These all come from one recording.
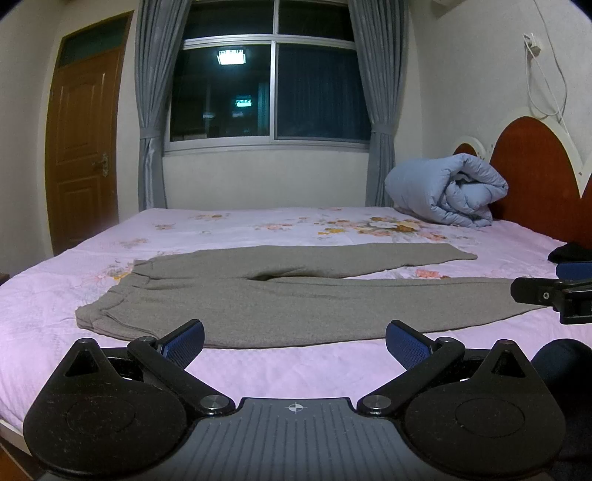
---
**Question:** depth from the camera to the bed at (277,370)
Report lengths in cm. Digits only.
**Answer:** 30

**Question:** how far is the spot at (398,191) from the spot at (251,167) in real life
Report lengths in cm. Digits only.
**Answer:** 108

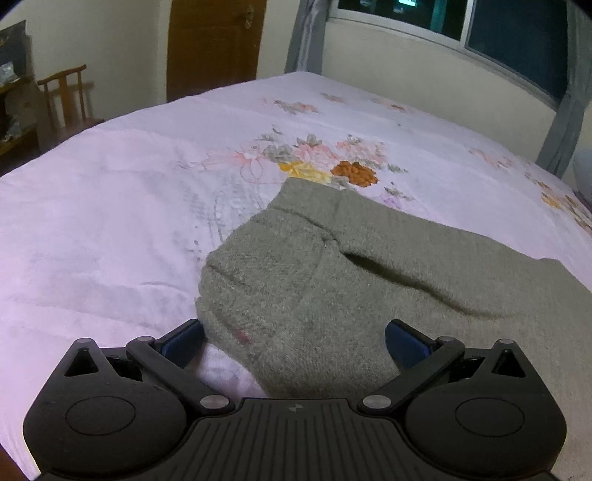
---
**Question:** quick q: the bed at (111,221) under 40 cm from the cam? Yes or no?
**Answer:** Yes.

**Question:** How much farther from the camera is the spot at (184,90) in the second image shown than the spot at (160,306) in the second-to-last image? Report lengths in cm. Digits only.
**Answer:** 132

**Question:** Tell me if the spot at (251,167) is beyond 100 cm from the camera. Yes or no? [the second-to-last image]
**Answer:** Yes.

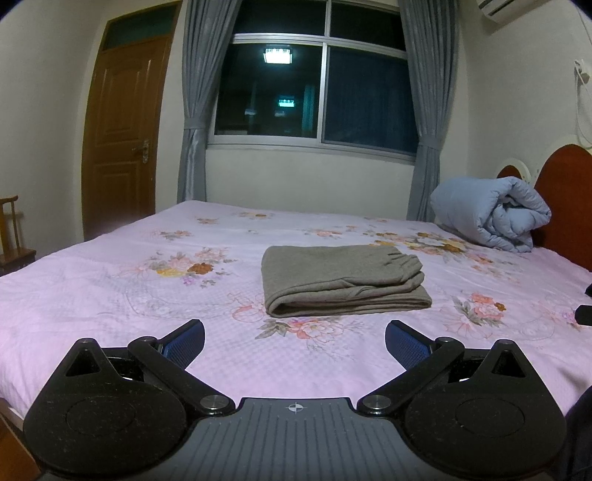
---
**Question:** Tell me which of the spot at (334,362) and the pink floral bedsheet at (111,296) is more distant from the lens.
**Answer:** pink floral bedsheet at (111,296)

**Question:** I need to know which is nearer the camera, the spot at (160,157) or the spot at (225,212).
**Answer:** spot at (225,212)

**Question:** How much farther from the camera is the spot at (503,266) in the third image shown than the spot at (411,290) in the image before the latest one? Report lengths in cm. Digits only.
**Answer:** 61

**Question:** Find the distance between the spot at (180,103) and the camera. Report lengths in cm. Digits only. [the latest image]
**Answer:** 175

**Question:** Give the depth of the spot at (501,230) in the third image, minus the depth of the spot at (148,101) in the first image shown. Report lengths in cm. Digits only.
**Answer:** -55

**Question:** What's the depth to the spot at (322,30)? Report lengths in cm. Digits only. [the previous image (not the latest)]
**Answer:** 122

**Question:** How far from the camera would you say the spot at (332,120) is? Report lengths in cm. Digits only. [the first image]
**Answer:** 200

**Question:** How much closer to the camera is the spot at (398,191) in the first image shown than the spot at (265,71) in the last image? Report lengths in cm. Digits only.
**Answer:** 35

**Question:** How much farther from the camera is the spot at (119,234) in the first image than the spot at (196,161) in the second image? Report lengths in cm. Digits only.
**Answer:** 64

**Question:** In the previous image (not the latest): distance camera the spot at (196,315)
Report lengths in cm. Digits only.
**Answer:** 15

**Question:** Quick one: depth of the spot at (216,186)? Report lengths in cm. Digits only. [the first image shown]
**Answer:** 195

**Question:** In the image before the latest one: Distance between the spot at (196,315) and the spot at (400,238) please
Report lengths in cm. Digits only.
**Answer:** 14

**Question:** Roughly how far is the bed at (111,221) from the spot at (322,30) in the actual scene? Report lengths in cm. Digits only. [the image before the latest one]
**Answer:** 170

